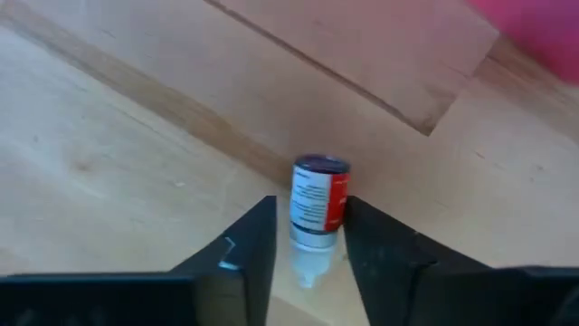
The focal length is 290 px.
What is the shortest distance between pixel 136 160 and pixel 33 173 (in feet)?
0.145

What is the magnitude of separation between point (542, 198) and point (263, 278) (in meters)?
0.107

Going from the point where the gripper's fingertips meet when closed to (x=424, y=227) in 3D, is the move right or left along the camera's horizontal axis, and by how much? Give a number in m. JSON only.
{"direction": "right", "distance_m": 0.042}

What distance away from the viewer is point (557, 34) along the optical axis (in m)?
0.092

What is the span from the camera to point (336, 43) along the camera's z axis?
3.98 inches

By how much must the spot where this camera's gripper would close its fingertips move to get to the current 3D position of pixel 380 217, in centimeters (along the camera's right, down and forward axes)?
(1.6, -0.2, -2.3)

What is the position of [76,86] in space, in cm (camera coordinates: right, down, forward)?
(-7.9, -2.8, 11.0)

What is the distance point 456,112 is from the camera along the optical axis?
0.104 meters

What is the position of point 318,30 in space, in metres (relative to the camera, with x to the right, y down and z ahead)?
(0.010, -0.045, 0.100)

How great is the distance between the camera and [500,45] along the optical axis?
0.322 ft

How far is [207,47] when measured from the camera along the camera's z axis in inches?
4.09

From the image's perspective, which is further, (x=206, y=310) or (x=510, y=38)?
(x=510, y=38)

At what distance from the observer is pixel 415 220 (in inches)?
4.48

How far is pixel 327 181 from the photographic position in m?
0.092

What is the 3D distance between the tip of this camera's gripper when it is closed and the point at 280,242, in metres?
0.022

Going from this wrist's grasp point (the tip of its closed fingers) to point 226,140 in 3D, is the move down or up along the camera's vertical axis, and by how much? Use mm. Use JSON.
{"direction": "up", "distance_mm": 26}

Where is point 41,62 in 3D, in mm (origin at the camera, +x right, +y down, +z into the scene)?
(-91, -37, 108)

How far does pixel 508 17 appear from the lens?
93 mm

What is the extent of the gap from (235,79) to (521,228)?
0.398 feet

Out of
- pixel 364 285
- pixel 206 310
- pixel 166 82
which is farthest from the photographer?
pixel 166 82

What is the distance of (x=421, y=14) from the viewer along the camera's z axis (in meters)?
0.097

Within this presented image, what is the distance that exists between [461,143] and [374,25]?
0.171ft

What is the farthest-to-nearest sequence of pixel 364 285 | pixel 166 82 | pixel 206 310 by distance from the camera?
pixel 166 82
pixel 364 285
pixel 206 310

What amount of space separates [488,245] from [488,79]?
63 mm

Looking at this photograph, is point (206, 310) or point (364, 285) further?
point (364, 285)

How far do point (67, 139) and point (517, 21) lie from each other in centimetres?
16.5
